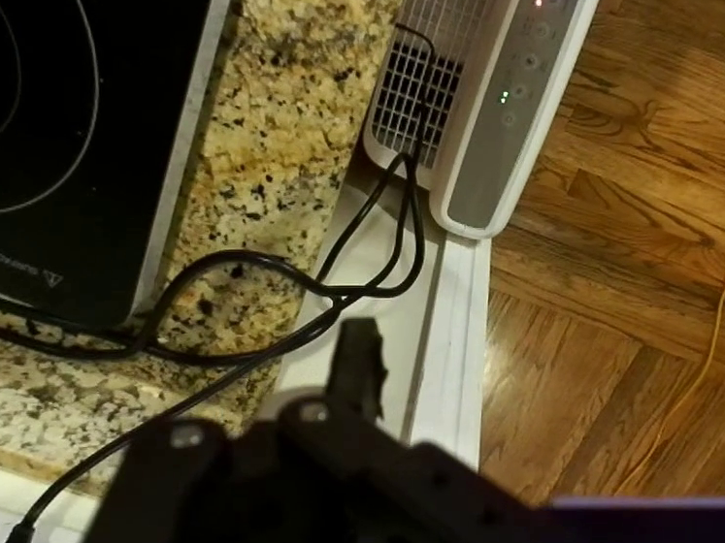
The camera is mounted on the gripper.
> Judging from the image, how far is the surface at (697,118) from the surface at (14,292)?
roughly 1333 mm
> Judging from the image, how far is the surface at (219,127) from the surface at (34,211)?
roughly 122 mm
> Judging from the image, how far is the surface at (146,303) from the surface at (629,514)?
roughly 497 mm
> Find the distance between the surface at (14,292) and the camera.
roughly 487 mm
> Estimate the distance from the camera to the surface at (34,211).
roughly 454 mm
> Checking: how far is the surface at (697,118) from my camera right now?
roughly 1405 mm
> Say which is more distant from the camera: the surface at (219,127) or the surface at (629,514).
the surface at (219,127)
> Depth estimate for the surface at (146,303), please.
roughly 549 mm
